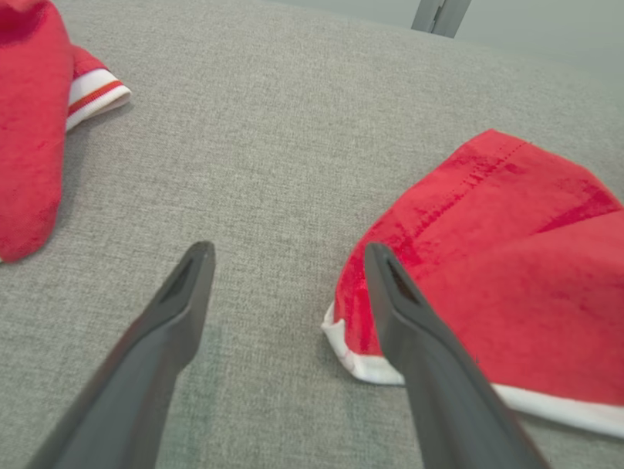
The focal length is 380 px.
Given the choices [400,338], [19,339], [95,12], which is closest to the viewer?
[400,338]

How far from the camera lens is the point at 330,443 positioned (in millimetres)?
115

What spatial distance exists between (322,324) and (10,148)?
0.410 feet

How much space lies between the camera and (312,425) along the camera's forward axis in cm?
11.7

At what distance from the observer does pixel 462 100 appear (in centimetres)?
25.1

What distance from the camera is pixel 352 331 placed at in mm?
126

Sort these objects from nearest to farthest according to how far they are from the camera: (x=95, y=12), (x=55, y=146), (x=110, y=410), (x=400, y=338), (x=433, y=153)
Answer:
(x=110, y=410)
(x=400, y=338)
(x=55, y=146)
(x=433, y=153)
(x=95, y=12)

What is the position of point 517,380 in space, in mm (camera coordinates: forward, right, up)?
(129, 68, -48)

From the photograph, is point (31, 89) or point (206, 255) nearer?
point (206, 255)

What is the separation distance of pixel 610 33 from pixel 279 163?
718mm

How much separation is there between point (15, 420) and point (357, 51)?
284mm

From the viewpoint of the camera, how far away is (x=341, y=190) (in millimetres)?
176

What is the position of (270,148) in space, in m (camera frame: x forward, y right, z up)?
(0.185, -0.021, 0.042)

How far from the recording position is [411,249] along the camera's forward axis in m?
0.146

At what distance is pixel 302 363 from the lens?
0.127 m

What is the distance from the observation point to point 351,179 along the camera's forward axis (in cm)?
18.2

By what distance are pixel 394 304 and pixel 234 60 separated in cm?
20.7

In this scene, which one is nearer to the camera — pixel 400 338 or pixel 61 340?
pixel 400 338

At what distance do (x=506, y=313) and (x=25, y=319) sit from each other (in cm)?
16.1

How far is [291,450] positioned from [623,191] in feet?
0.747

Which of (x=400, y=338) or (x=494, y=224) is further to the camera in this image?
(x=494, y=224)

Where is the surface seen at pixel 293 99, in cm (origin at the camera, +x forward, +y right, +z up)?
(21.5, -1.1, 7.7)

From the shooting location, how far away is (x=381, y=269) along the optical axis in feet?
0.300
